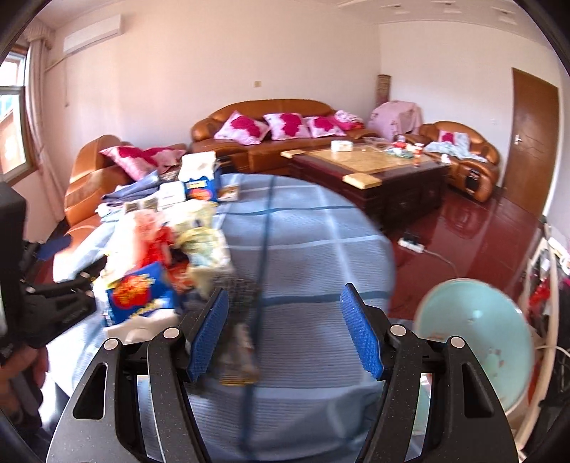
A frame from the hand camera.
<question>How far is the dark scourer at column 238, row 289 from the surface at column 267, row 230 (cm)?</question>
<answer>17cm</answer>
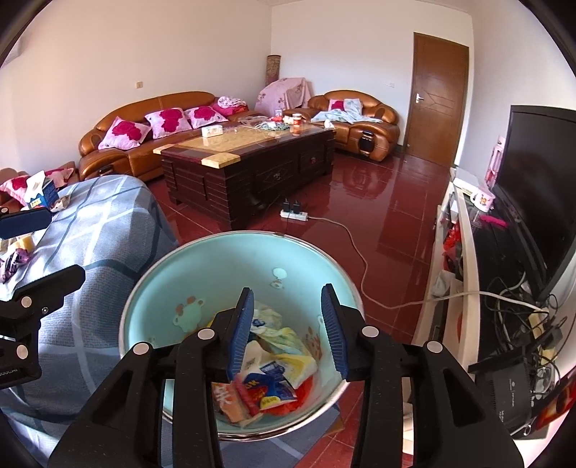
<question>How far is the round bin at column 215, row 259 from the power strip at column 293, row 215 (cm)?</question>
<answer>113cm</answer>
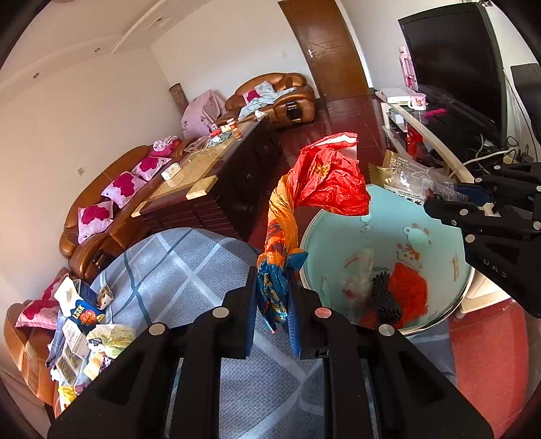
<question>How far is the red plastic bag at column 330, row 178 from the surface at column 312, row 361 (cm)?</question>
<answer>16cm</answer>
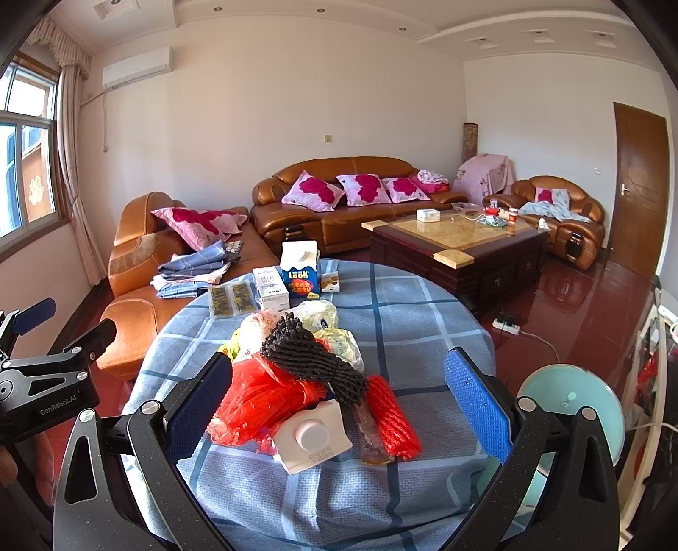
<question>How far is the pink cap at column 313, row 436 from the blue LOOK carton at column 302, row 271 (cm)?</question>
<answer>35cm</answer>
